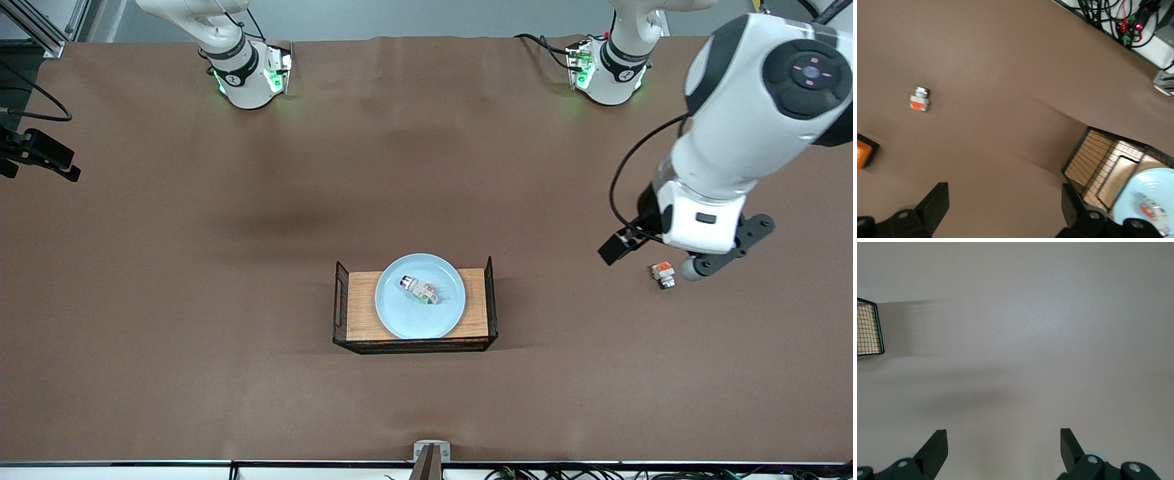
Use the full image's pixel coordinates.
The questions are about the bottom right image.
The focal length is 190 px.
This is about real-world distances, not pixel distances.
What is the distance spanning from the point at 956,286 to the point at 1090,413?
0.602 m

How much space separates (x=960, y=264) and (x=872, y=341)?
0.362 m

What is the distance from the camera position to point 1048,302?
0.603 meters

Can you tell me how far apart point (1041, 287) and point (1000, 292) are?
0.129 metres

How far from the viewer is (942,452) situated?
140mm

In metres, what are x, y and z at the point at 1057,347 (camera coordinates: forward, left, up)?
(0.621, -0.133, 0.045)

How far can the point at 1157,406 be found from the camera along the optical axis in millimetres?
651

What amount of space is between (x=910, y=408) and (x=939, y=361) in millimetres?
193

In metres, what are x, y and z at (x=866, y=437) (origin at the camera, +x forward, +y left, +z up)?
(0.647, 0.513, -0.258)

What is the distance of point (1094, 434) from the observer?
659 mm

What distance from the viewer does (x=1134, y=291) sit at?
1.975ft

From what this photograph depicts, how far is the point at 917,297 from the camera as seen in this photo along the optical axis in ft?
1.951

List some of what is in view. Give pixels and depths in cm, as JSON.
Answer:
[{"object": "tray", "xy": [869, 329], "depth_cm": 58.4}]

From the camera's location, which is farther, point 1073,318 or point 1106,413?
point 1106,413

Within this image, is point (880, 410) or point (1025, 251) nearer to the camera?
point (1025, 251)

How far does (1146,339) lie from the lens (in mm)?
621

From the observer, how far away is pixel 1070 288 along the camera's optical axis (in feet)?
1.963

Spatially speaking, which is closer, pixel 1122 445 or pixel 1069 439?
pixel 1069 439
